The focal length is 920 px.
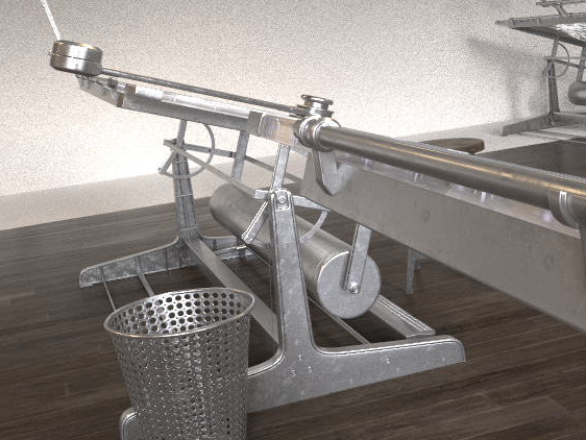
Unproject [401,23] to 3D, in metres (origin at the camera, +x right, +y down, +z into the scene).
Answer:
(0.94, -1.69, 7.80)

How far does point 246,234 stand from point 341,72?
5386 mm

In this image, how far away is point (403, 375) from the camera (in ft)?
8.70

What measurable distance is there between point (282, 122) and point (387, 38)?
7.09m

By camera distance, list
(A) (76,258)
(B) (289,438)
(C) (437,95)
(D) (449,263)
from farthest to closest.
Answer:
(C) (437,95) > (A) (76,258) > (B) (289,438) > (D) (449,263)

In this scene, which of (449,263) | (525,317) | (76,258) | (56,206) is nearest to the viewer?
(449,263)

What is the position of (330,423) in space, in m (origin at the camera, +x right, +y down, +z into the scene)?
(0.10, 0.51, 2.41)

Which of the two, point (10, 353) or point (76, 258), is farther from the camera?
point (76, 258)

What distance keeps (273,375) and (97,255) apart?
7.62 ft

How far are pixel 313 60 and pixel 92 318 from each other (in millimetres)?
4479

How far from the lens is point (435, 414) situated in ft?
7.81

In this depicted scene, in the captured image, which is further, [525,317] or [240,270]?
[240,270]

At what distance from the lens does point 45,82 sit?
7.09m

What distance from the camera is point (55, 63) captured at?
218cm

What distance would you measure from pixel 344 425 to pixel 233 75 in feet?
17.7

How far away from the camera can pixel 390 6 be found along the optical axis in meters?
7.75

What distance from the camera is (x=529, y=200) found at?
1.37 ft

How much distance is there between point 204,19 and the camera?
7336 mm

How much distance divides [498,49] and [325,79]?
5.44ft

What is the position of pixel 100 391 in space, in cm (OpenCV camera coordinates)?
(-57, 50, 284)

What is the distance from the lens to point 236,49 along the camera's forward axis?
744 centimetres

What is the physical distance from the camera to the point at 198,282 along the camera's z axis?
394cm

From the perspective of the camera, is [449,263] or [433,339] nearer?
[449,263]
